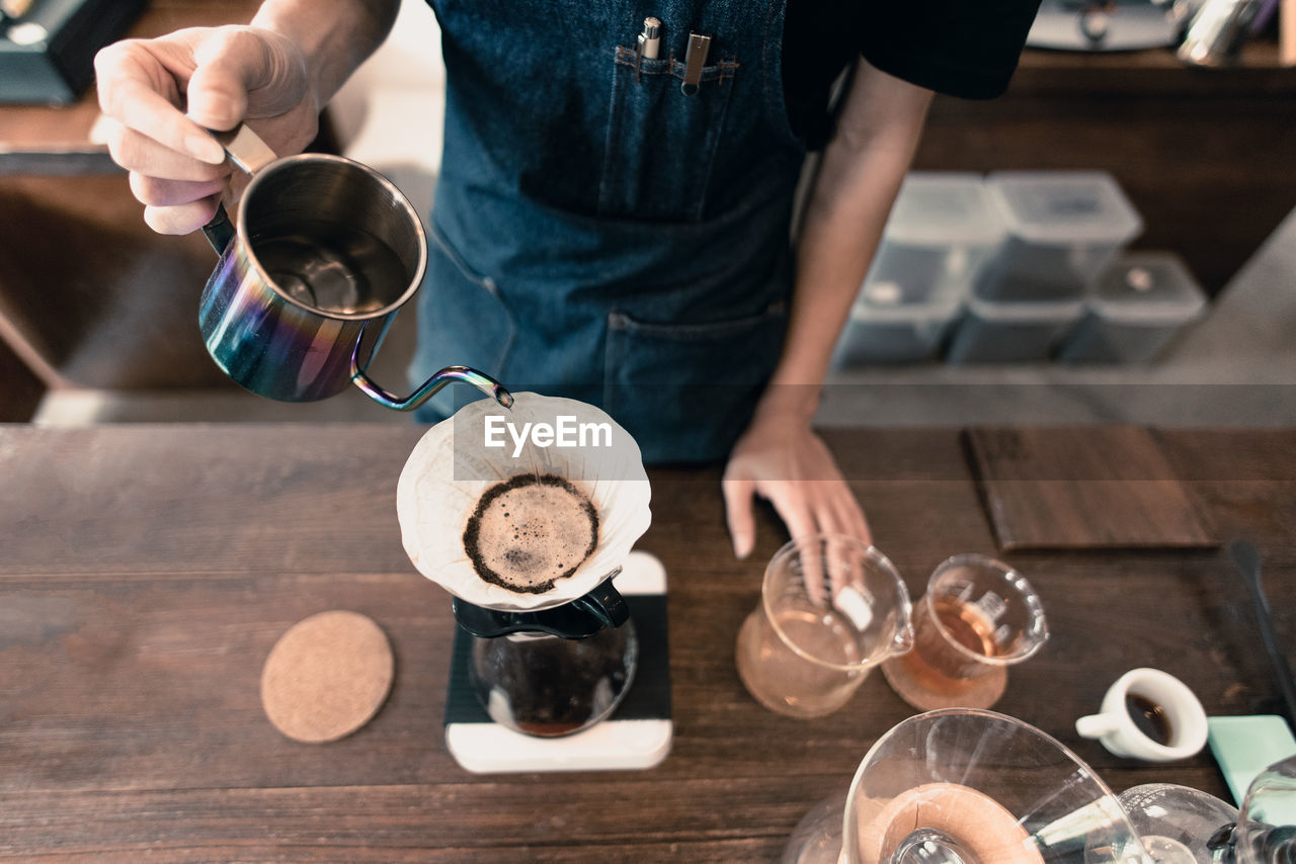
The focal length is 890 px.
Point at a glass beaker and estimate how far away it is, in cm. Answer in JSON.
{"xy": [822, 624], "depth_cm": 56.4}
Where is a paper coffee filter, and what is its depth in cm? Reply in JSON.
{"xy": [485, 465], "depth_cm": 44.7}
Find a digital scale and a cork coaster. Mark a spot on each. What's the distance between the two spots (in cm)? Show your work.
Digital scale: at (596, 742), depth ≈ 50.5 cm
Cork coaster: at (327, 676), depth ≈ 52.5 cm
Gap across the image ≈ 16.3 cm
Depth gap = 52.5 - 50.5 = 2.0 cm
Total distance = sqrt(gap across the image^2 + depth gap^2) = sqrt(16.3^2 + 2.0^2) = 16.4 cm
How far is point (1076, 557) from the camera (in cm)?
60.9
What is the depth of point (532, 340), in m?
0.67
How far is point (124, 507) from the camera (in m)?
0.58
